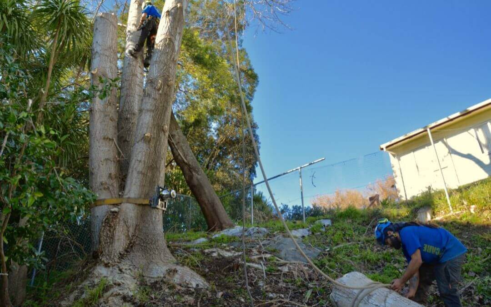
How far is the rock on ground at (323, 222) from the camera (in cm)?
822.3
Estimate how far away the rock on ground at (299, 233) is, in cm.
738.3
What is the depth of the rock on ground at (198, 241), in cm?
646.9
